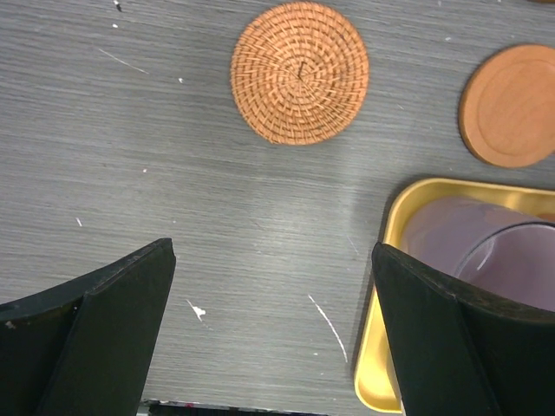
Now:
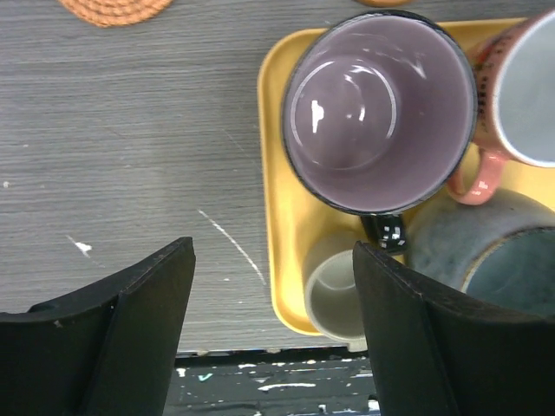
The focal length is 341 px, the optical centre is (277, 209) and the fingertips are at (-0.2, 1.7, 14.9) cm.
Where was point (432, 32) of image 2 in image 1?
out of view
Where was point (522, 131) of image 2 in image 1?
out of view
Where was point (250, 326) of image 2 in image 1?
[324, 394]
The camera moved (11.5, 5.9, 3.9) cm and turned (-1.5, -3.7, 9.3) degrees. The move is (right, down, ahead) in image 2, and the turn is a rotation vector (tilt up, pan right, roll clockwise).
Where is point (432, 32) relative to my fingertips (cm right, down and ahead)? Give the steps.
Same point in image 1: out of view, so can't triangulate
Depth by eye ≈ 14.2 cm
Right of the camera = (x - centre x) · depth / focal length = (432 - 277) · 14.2 / 341 = 6.5 cm
Down from the camera = (y - centre y) · depth / focal length = (32 - 209) · 14.2 / 341 = -7.4 cm
From the fingertips = (right, down, depth) - fingertips = (6.5, -7.4, 14.2) - (-0.2, 1.7, 14.9) = (6.7, -9.1, -0.7) cm
Between the fingers? no
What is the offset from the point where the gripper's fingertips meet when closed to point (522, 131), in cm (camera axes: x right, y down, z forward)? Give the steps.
Same point in image 1: out of view, so can't triangulate
Depth by eye ≈ 18.2 cm
Right of the camera ≈ 13.3 cm
Down from the camera ≈ -4.2 cm
From the fingertips = (right, down, depth) - fingertips = (13.3, -4.2, 18.2) - (-0.2, 1.7, 14.9) = (13.5, -5.9, 3.3) cm
Between the fingers? no
